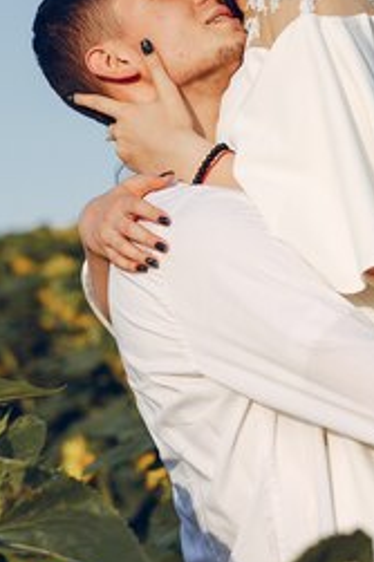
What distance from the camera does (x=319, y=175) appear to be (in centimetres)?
198

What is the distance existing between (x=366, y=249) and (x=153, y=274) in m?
0.31

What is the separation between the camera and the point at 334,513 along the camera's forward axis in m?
1.95

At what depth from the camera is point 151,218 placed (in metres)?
2.14

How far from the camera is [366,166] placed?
79.3 inches

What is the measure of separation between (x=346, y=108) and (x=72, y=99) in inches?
34.0

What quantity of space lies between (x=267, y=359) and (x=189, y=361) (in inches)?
7.5

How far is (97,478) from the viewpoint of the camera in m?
4.79

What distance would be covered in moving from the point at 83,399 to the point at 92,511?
16.9ft

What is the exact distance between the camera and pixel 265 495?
1.98 m

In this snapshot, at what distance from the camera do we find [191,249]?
203 cm

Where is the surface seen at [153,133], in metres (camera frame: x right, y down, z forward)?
(-0.05, -0.21, 2.49)

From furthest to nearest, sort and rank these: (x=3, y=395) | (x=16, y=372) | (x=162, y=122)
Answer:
(x=16, y=372)
(x=162, y=122)
(x=3, y=395)

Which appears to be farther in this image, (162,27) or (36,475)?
(162,27)

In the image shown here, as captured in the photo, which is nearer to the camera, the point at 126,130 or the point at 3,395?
the point at 3,395

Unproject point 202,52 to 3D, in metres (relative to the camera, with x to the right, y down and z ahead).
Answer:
(0.02, -0.34, 2.56)

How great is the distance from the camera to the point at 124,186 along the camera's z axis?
2.32 m

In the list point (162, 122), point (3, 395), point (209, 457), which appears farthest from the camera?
point (162, 122)

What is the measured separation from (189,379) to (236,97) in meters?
0.40

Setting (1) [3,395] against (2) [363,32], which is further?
(2) [363,32]

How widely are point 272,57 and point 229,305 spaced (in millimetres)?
353

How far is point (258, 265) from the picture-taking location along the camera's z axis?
1950 millimetres

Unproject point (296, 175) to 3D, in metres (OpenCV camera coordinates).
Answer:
(0.13, -0.12, 2.01)
